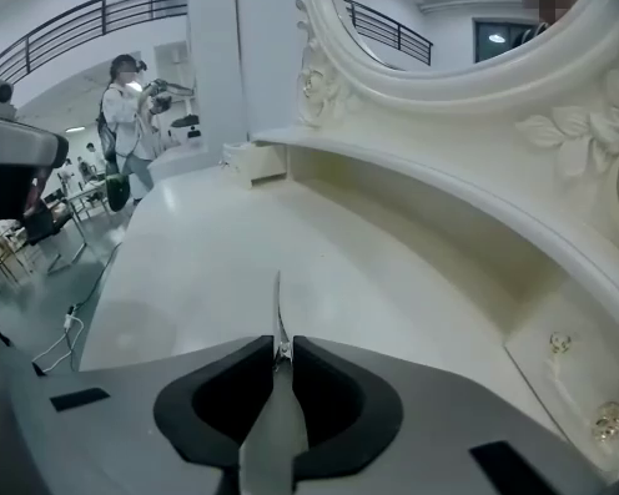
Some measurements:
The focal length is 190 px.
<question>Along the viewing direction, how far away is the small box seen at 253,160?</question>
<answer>~12.6 in</answer>
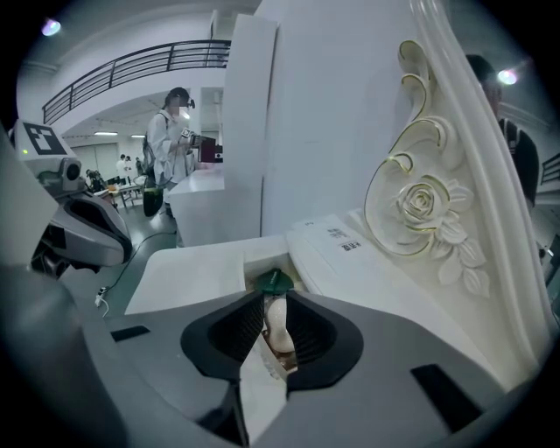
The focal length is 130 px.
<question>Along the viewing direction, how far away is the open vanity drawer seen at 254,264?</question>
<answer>~7.2 in</answer>
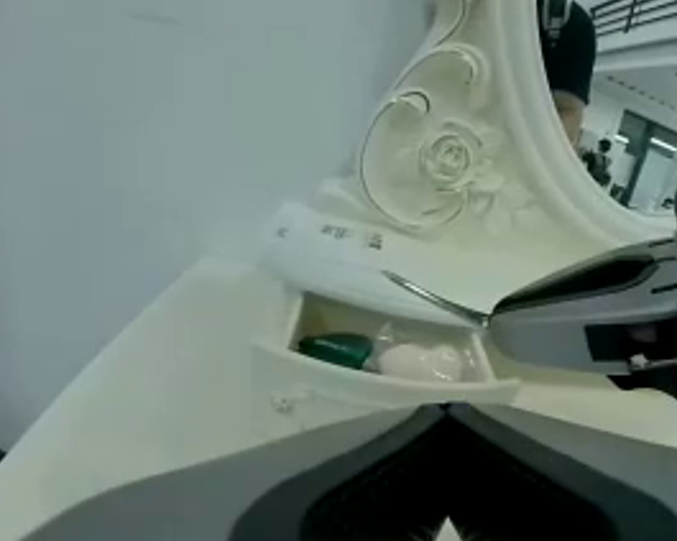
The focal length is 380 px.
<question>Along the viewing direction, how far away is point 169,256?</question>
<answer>~18.7 in</answer>
